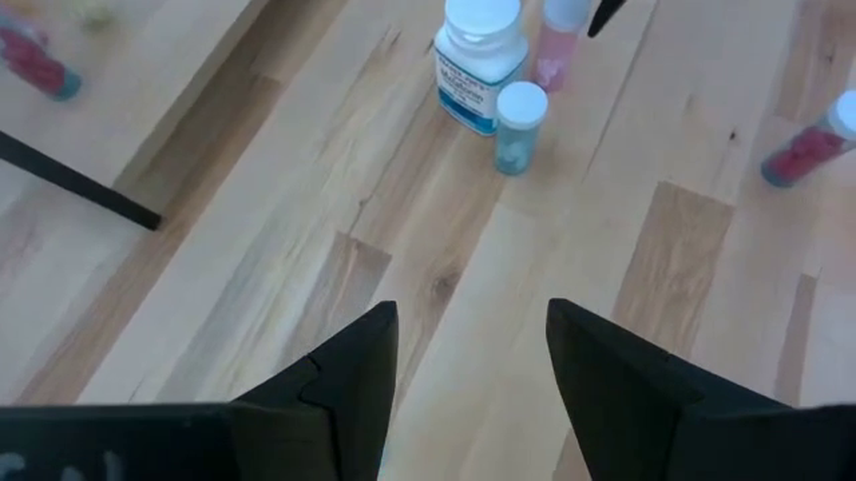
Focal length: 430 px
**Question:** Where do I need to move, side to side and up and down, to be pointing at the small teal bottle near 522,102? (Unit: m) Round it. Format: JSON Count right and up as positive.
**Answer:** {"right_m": 0.04, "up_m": 0.05}

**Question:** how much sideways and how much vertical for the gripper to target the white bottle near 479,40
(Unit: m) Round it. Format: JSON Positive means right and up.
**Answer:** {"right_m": 0.01, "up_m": 0.08}

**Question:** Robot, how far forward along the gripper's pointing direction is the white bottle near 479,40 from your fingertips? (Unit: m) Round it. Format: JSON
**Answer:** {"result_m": 0.14}

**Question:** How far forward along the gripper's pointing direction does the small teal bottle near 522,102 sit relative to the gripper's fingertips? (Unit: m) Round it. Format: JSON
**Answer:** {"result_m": 0.14}

